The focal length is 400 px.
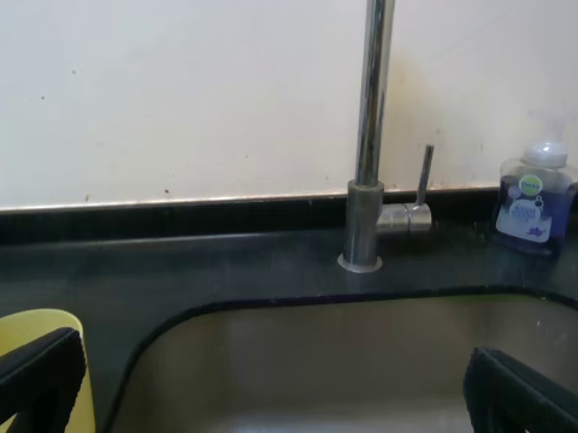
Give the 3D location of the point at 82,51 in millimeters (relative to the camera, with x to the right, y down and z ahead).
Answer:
(-222, -178, 415)

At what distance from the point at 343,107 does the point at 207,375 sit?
1.084 ft

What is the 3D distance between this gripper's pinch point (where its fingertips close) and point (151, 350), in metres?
0.275

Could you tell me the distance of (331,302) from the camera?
15.14 inches

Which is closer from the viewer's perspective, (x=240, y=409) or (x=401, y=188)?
(x=240, y=409)

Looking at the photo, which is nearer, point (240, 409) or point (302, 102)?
point (240, 409)

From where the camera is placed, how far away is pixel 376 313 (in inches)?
15.51

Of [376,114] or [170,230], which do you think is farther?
[170,230]

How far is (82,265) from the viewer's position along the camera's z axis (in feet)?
1.457

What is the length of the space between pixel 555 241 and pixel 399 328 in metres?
0.214

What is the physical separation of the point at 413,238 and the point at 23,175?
0.477 meters

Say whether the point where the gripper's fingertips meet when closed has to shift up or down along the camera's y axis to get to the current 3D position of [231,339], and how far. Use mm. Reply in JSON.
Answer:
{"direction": "down", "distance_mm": 87}

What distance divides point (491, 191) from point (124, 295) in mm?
459

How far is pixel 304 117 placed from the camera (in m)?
0.466

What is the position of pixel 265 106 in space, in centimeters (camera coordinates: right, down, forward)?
(-2.8, -12.7, 45.6)

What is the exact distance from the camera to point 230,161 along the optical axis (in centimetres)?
47.7

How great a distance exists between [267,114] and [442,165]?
0.233 meters

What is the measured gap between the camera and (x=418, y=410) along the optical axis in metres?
0.443

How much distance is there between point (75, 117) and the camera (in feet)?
1.441

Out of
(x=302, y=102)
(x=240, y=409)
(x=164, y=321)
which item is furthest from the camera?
(x=302, y=102)

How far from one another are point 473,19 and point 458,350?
1.196 feet

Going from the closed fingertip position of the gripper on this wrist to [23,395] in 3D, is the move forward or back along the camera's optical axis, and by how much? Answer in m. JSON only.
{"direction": "back", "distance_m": 0.026}

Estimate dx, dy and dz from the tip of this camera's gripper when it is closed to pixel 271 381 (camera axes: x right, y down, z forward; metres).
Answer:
(-0.015, 0.139, 0.316)

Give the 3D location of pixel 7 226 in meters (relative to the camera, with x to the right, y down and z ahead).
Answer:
(-0.345, 0.012, 0.468)

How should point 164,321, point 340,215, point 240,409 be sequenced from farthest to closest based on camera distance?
point 340,215
point 240,409
point 164,321

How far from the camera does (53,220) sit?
1.545 feet

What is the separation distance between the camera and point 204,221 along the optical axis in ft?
1.609
